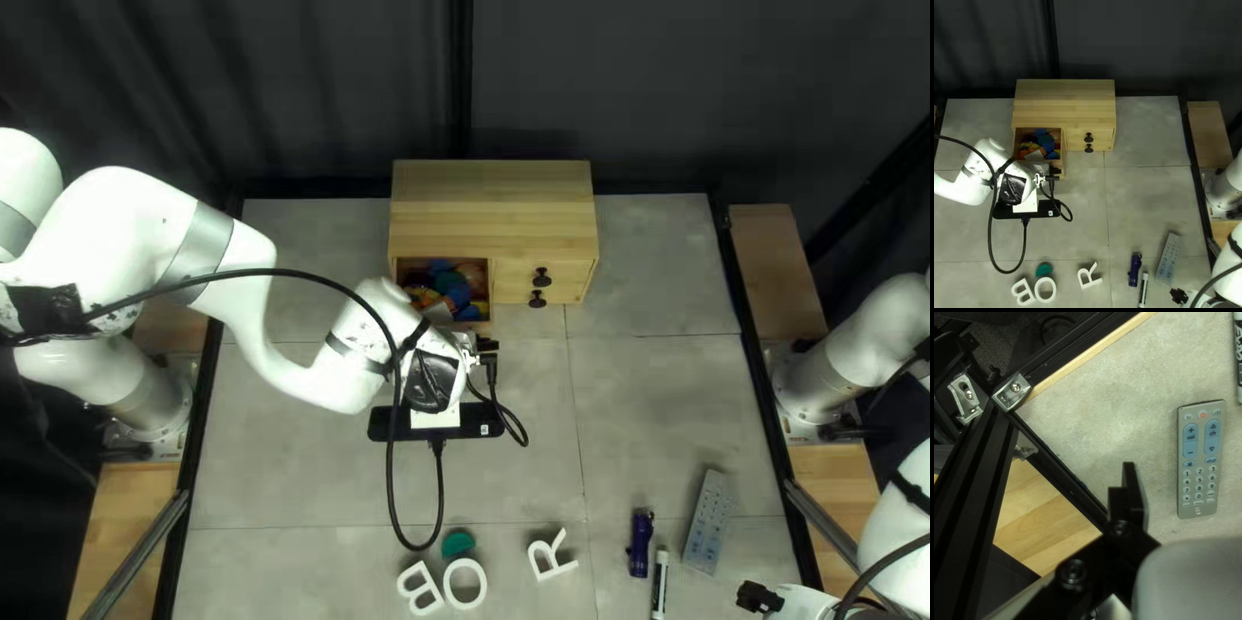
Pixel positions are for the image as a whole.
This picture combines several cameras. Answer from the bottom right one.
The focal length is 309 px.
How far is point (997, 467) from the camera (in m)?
0.234
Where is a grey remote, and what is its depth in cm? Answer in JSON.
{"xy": [1200, 461], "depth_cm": 33.7}
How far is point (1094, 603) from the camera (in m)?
0.102
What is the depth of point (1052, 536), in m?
0.423
